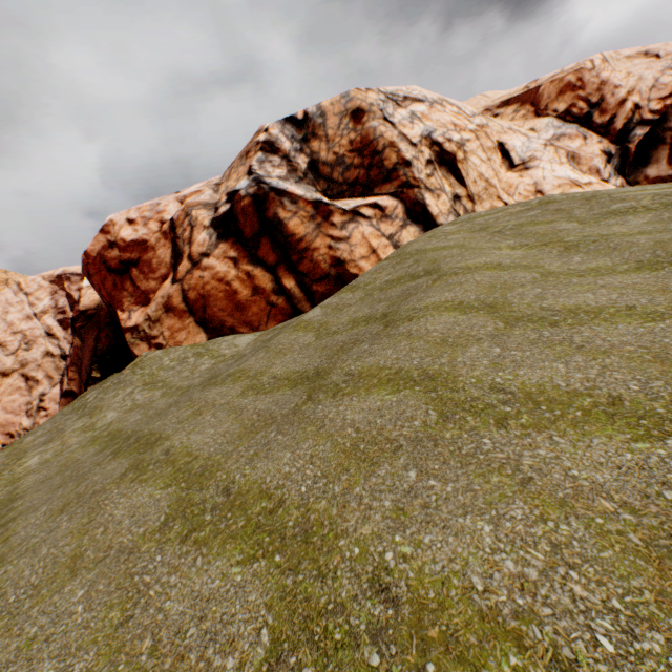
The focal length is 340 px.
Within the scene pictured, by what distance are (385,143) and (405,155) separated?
1500 mm

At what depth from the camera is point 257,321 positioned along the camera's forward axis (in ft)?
69.4

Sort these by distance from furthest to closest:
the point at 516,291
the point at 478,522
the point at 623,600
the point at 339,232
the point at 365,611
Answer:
the point at 339,232, the point at 516,291, the point at 478,522, the point at 365,611, the point at 623,600

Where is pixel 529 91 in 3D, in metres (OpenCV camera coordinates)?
(19.06, -24.02, 33.06)

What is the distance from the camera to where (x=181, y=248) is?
22.8 metres

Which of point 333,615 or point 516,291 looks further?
point 516,291

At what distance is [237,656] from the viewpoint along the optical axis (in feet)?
8.71

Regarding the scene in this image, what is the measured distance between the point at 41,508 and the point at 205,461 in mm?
5025

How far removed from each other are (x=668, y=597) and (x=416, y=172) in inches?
864

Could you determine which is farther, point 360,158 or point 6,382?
point 6,382

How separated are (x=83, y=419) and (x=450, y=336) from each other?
18.8m

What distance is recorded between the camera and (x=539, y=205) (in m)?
16.4

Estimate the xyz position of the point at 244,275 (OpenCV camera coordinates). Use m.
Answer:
(-5.72, -3.76, 20.92)

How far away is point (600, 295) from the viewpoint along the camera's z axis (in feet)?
22.3

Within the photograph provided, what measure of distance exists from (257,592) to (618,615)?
2.79 m

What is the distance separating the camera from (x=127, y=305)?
24859 millimetres

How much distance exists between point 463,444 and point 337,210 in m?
18.0

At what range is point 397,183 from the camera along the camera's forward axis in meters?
20.4

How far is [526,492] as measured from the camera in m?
3.07

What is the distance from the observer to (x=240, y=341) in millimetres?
20391

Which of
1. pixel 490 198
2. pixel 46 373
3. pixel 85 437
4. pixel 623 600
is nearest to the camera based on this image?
pixel 623 600

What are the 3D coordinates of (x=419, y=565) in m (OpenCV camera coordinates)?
(0.70, 1.92, 2.81)

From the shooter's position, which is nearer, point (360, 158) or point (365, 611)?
point (365, 611)
